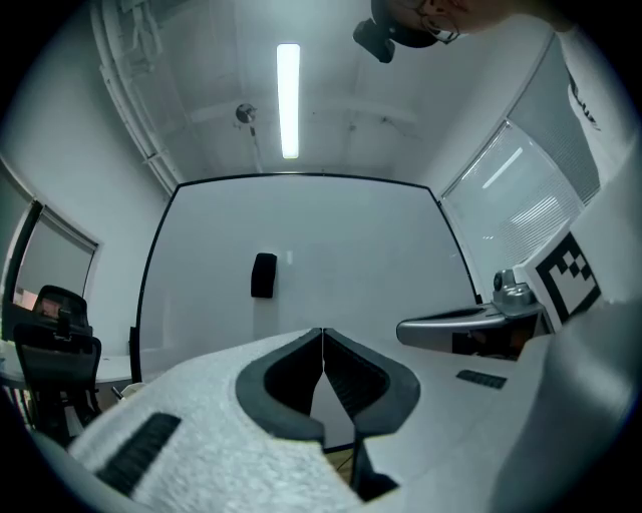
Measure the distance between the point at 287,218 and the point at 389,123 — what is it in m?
2.439

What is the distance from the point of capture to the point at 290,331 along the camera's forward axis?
0.326 m

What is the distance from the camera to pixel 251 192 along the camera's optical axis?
47.4 cm

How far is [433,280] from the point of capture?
434 millimetres

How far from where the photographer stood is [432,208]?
1.912ft

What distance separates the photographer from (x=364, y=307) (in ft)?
1.222

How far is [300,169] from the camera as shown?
2.304m

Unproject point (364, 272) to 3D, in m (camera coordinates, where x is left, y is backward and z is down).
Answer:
(-0.119, -0.413, 0.045)

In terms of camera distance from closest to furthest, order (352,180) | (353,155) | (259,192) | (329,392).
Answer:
(329,392), (259,192), (352,180), (353,155)

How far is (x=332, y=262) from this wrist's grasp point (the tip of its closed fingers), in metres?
0.305

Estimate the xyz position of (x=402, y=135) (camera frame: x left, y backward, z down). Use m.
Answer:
(-1.269, -1.837, -1.896)

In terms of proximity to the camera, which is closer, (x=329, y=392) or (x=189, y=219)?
(x=329, y=392)

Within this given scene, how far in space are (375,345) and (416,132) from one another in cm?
273.3

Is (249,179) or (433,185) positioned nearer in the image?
(249,179)

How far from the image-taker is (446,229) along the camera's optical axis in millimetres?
544

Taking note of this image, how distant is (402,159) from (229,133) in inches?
105.04

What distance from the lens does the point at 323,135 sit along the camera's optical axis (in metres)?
1.838

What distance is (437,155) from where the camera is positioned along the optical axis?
1494 millimetres

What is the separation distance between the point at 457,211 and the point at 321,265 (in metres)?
2.005

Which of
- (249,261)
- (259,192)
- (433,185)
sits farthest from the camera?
(433,185)

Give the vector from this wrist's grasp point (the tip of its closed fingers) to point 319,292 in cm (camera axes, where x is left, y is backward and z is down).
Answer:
(1.4, -26.4, 3.8)

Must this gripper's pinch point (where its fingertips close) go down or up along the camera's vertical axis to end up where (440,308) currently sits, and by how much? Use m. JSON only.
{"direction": "down", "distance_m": 0.114}

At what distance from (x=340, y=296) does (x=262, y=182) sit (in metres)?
0.470

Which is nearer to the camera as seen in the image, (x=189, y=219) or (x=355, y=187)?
(x=189, y=219)

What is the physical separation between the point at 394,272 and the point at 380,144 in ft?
8.236

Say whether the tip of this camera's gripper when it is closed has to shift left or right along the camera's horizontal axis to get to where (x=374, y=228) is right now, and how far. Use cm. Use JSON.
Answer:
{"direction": "right", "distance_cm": 16.6}

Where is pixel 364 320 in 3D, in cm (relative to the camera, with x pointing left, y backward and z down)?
(-10.8, -35.8, 16.3)
